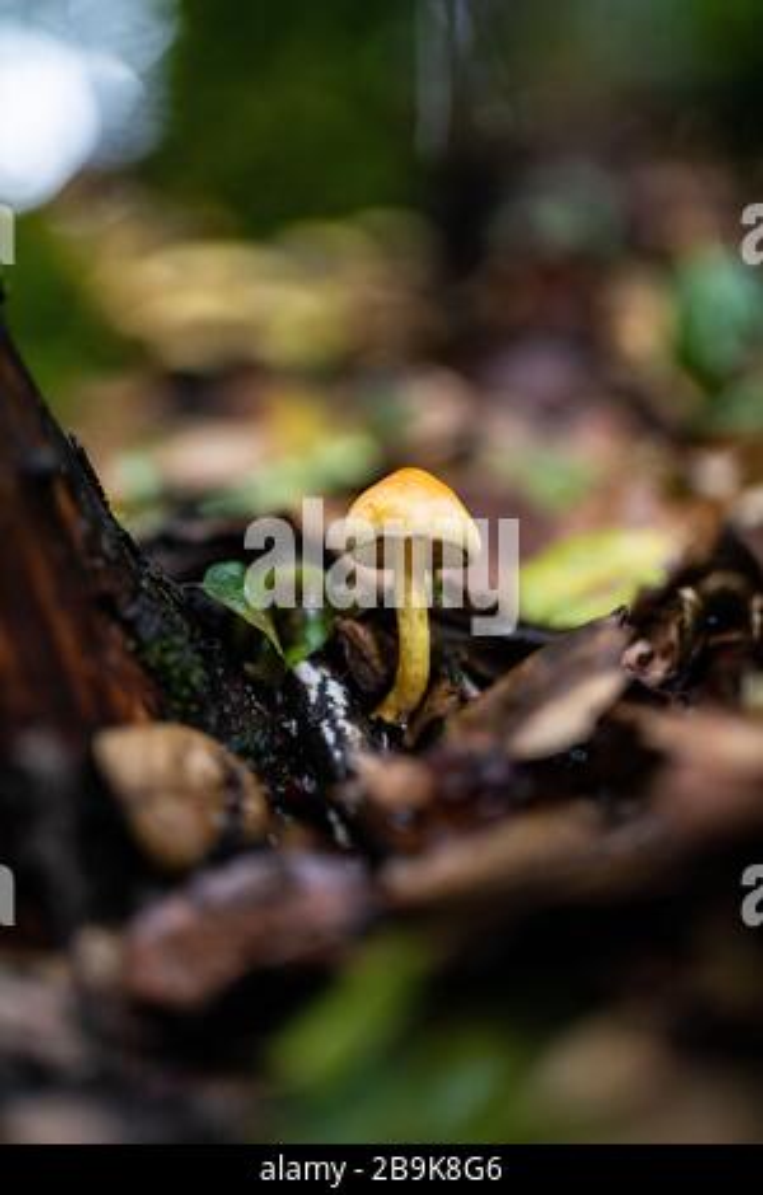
Please, the length of the thin pale stem at column 410, row 647?
a: 0.6 centimeters
b: 1.9 centimeters
c: 3.4 centimeters
d: 1.0 centimeters

c

Please, the length of the small yellow mushroom?
a: 2.7 centimeters
b: 4.9 centimeters

b

Actual length of the mushroom cap at column 413, row 514, please. (Unit: cm)

2.4 centimeters.

